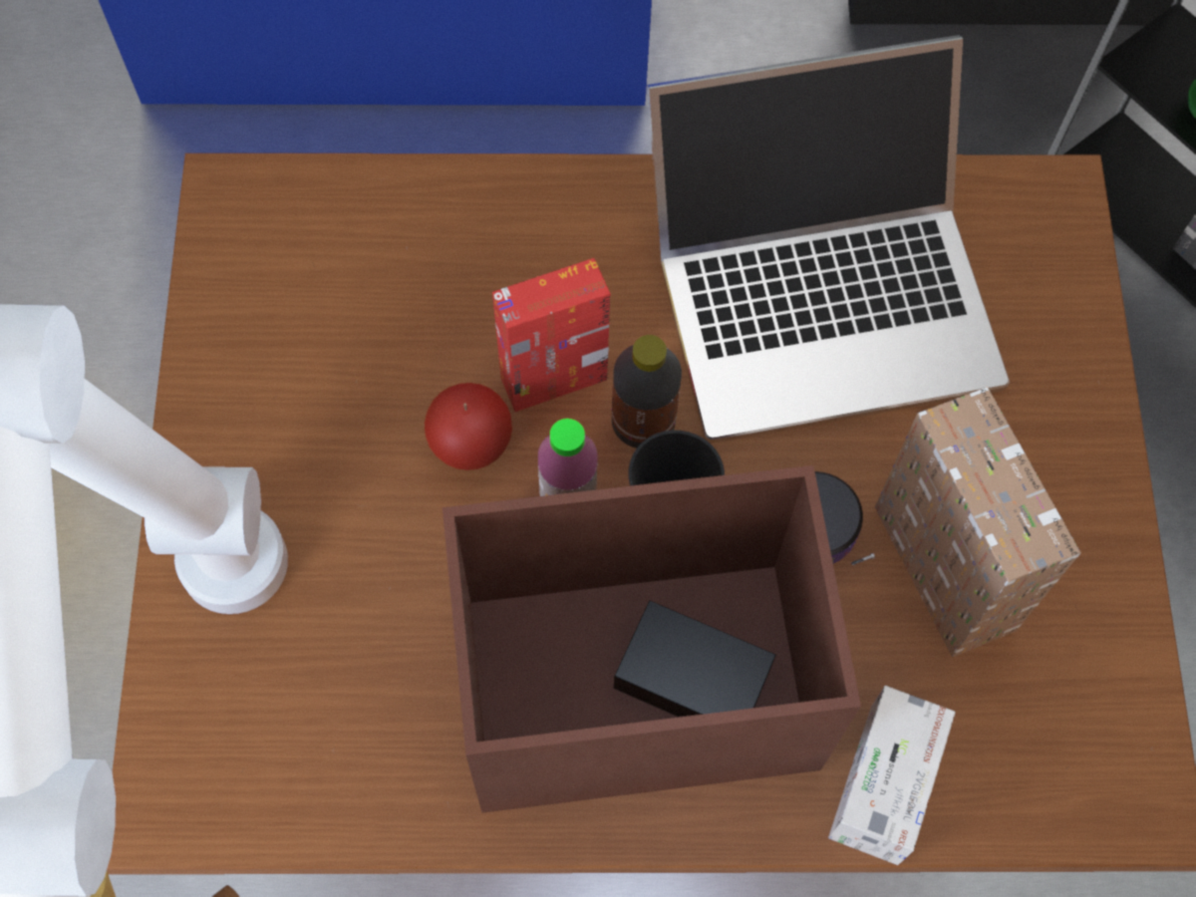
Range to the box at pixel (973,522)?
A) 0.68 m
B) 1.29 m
B)
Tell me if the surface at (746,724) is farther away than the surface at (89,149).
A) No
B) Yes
A)
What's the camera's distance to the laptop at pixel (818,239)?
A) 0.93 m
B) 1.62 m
B)
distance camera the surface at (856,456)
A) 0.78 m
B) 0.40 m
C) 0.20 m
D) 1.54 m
D)
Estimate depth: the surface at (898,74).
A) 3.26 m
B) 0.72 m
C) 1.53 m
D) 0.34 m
C)
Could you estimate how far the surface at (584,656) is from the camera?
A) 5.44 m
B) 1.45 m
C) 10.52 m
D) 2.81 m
B)
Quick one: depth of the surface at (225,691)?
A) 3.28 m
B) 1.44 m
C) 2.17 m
B)
